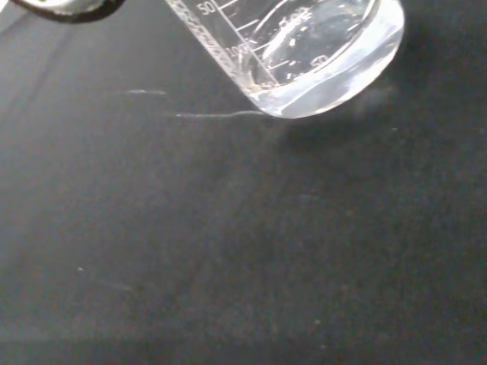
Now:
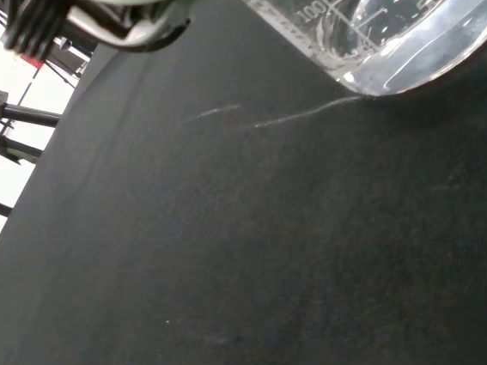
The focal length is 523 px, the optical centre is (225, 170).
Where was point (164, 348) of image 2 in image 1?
[75, 290]
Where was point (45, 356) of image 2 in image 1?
out of view
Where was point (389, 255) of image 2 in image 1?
[263, 239]
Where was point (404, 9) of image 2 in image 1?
[303, 61]
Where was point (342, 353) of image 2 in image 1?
[219, 304]
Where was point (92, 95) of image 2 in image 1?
[11, 39]
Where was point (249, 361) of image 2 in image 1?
[148, 305]
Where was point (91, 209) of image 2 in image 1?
[6, 158]
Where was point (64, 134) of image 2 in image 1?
out of view
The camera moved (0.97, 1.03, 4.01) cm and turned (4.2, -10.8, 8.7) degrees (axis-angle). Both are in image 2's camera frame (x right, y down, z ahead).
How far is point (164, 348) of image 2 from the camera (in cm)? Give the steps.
Same point in image 1: (75, 290)
Lens distortion: small
Without the rotation = (75, 290) rotated by (-4.2, 10.8, -8.7) degrees = (197, 340)
Parallax in x = 197 - 164 = 33 px
Pixels from centre = 197 - 225 = -28 px
Depth = (focal length * move right - pixels from centre * move ahead) / parallax = (523 * 0.97 - (-28) * 4.01) / 33 = (507.31 - (-112.28)) / 33 = 619.59 / 33 = 18.8 cm
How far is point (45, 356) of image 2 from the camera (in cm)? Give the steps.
Same point in image 1: out of view, so can't triangulate
Depth ~ 26.7 cm
